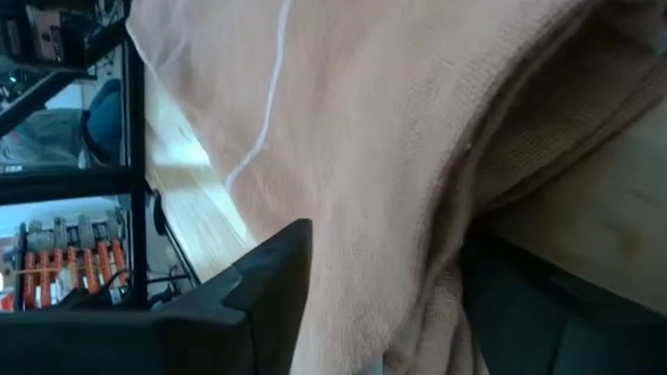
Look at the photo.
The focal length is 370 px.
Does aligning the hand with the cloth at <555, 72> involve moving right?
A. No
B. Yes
B. Yes
